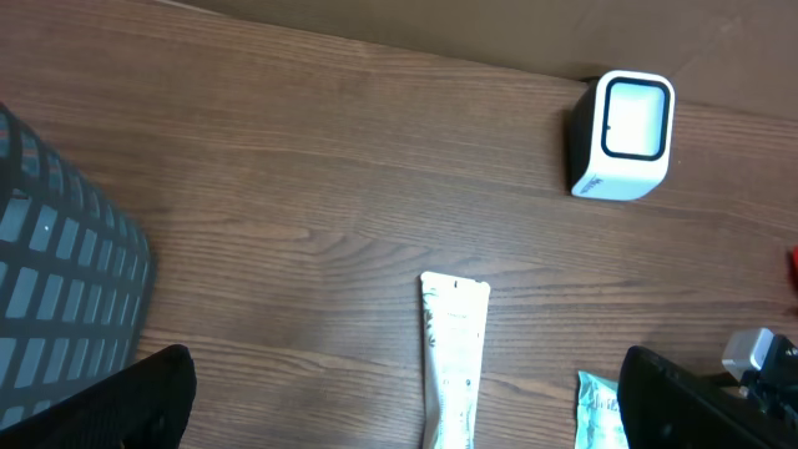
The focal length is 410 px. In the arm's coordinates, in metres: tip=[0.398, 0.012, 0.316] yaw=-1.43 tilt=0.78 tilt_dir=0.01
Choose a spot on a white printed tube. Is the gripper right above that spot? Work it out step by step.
White printed tube: at (453, 294)
Spot straight below the gripper: (358, 359)
Gap right in the picture ≈ 0.095 m
Gap up in the picture ≈ 0.064 m
Picture right, in the arm's axes = (cos(yaw), sin(yaw)) = (cos(-1.43), sin(-1.43)) = (0.140, -0.990)
Picture up, in the arm's axes = (-sin(yaw), cos(yaw)) = (0.990, 0.140)
Move = gap right × picture right + gap up × picture up = 0.095 × (0.140, -0.990) + 0.064 × (0.990, 0.140) = (0.077, -0.085) m
New position = tip + move = (0.398, 0.012) + (0.077, -0.085) = (0.475, -0.073) m
Distance to move = √(0.077² + (-0.085)²) = 0.115 m
Lined up (within 0.02 m)? 0.115 ≥ 0.02, so no
